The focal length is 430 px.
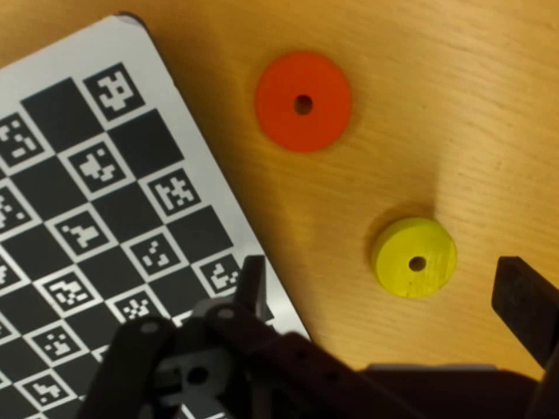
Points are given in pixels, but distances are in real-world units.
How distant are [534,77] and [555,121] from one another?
0.02 metres

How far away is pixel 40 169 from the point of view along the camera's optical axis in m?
0.16

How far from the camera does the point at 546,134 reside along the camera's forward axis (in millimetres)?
175

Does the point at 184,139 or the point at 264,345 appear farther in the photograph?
the point at 184,139

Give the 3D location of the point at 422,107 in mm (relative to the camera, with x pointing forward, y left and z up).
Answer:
(172, -58, 41)

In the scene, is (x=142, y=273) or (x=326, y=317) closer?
(x=142, y=273)

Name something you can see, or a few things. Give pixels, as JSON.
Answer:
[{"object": "orange ring", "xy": [281, 108]}, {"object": "yellow ring", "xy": [400, 270]}]

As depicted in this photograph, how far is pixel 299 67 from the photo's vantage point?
6.14 inches

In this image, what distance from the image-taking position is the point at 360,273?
19.7 centimetres

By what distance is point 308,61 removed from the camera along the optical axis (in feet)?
0.51

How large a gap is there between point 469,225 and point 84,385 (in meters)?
0.19

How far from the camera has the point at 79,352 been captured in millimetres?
193

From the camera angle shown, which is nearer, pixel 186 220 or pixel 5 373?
pixel 186 220

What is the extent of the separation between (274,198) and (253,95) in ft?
0.14

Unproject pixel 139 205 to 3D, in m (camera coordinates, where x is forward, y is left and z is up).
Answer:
(0.166, 0.053, 0.001)

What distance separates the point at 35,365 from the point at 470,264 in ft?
0.66

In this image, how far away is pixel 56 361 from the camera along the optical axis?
195 mm

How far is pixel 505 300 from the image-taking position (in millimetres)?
147
